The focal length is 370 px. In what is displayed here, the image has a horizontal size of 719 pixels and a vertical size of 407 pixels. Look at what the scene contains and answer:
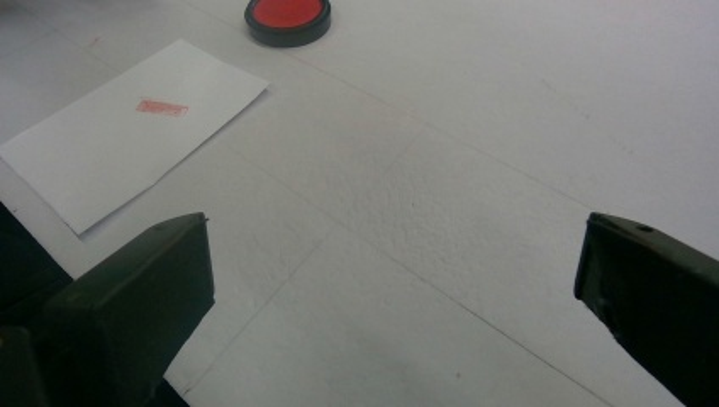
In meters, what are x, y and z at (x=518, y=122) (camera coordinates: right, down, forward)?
(0.105, -0.052, 0.241)

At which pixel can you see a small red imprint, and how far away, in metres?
(160, 107), 0.253 metres

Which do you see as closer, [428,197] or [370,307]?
[370,307]

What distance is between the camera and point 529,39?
28.9cm

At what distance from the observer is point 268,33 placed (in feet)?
0.915

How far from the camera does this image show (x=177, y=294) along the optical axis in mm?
76

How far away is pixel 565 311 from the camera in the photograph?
17.6 centimetres

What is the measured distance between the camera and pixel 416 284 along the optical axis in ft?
0.603

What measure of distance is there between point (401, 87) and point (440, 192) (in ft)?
0.300

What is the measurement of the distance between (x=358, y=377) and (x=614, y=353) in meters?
0.116

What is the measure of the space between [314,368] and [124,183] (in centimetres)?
15.7

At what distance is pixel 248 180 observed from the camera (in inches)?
8.63

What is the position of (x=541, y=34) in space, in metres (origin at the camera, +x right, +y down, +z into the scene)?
(0.146, -0.134, 0.292)

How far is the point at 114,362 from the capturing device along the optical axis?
0.192ft

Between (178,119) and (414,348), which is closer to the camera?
(414,348)

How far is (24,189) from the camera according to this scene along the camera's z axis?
0.714 ft

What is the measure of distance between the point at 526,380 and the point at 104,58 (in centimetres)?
35.1

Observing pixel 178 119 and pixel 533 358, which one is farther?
pixel 178 119
